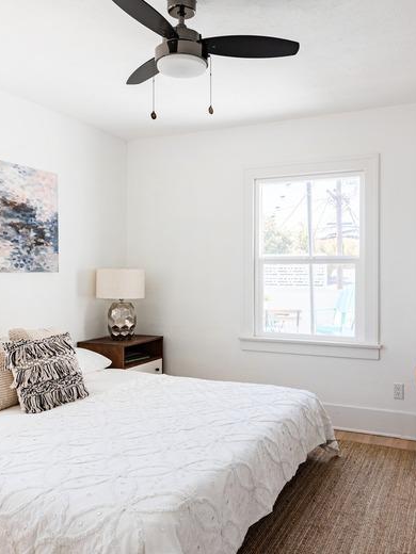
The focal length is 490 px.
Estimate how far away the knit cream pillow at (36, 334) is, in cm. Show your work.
Edges: (7, 335), (65, 332)
Real size ≈ 37.6 cm
Apparent size = √((65 - 7)² + (335 - 332)²) = 58 px
Distance = focal length × real size / apparent size = 490 × 37.6 / 58 = 317.7 cm
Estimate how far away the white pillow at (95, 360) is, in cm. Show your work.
Edges: (78, 361), (111, 361)
Real size ≈ 24.6 cm
Apparent size = 111 - 78 = 33 px
Distance = focal length × real size / apparent size = 490 × 24.6 / 33 = 365.3 cm
